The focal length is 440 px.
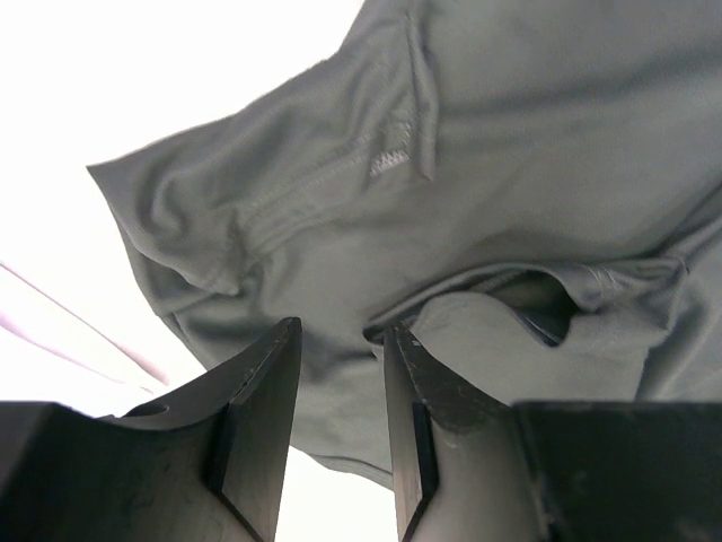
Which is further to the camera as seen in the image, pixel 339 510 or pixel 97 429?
pixel 339 510

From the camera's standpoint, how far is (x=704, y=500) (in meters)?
0.030

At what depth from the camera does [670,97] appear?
0.572ft

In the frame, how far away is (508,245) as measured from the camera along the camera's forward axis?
0.687 ft

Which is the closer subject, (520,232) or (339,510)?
(520,232)

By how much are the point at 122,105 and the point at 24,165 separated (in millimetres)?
66

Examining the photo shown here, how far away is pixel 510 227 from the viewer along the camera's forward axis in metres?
0.206

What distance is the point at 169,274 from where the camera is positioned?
8.04 inches

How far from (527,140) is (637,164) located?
0.159 feet

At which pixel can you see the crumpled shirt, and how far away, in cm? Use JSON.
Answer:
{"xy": [508, 136], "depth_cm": 18.8}

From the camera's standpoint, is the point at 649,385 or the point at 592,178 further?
the point at 649,385

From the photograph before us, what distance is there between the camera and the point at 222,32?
0.182m

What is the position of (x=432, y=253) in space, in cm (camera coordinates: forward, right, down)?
(21.5, 3.7, -1.2)

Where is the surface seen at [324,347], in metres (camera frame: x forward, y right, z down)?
(0.242, -0.018, 0.038)

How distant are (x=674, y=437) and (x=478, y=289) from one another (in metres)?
0.191

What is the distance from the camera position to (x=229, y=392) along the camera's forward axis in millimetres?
84

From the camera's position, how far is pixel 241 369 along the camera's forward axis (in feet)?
0.318

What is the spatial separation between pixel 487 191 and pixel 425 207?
0.094 feet
